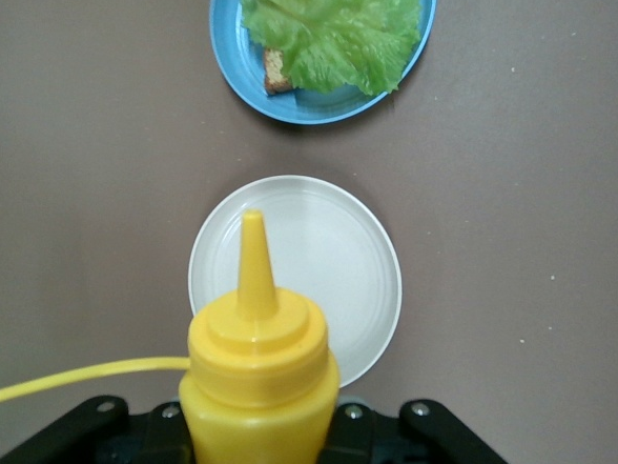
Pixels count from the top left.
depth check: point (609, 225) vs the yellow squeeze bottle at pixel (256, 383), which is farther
Point (609, 225).
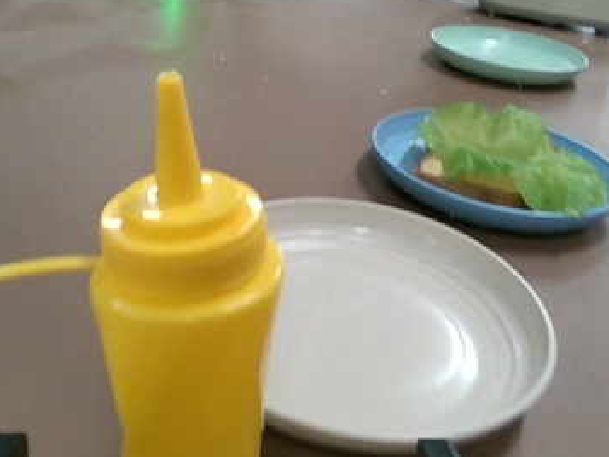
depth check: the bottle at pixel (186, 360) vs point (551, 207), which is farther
Point (551, 207).
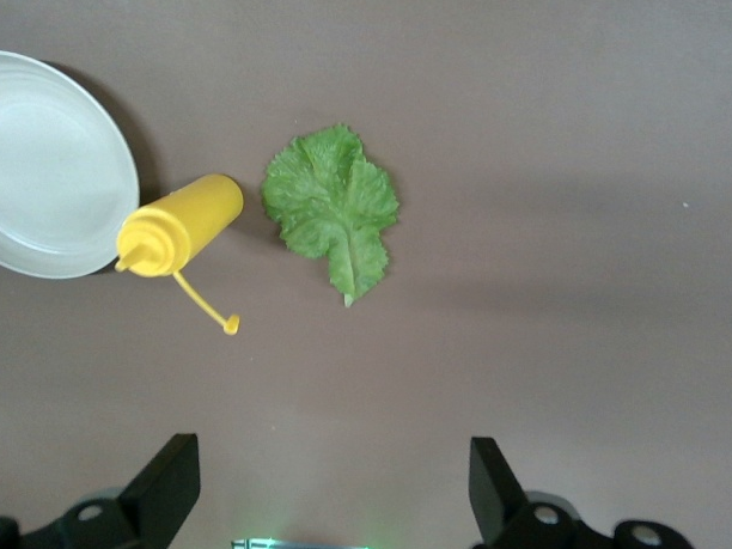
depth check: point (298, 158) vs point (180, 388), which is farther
Point (180, 388).
